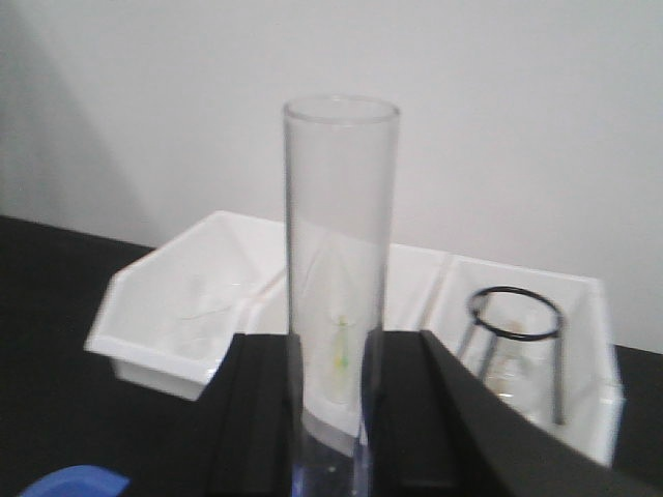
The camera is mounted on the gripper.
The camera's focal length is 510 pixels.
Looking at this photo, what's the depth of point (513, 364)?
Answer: About 478 mm from the camera.
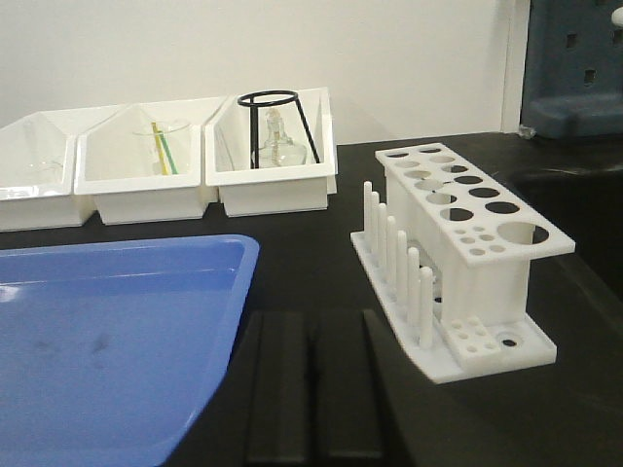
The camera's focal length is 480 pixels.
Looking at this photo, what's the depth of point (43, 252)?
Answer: About 500 mm from the camera.
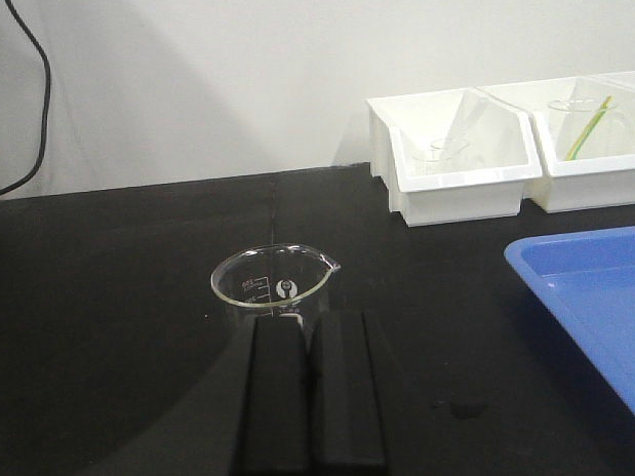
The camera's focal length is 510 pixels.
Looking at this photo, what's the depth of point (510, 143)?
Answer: About 584 mm from the camera.
